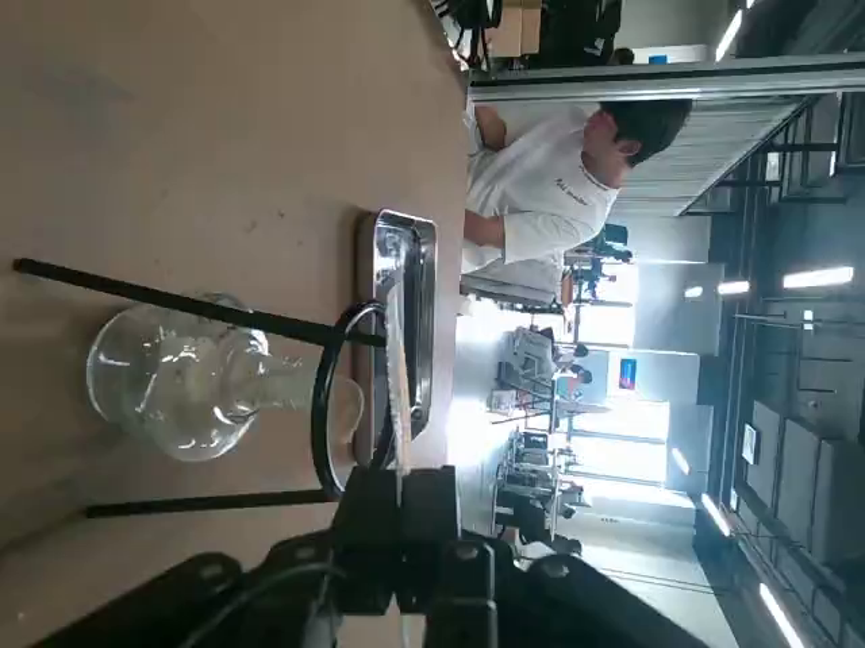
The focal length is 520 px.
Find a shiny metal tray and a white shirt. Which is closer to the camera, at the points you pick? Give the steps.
Shiny metal tray: at (395, 243), depth ≈ 58.4 cm
White shirt: at (533, 182), depth ≈ 146.6 cm
Comparison: 58.4 < 146.6
Closer to the camera: shiny metal tray
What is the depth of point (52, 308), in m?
0.210
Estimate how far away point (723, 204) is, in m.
5.590
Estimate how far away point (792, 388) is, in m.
5.014
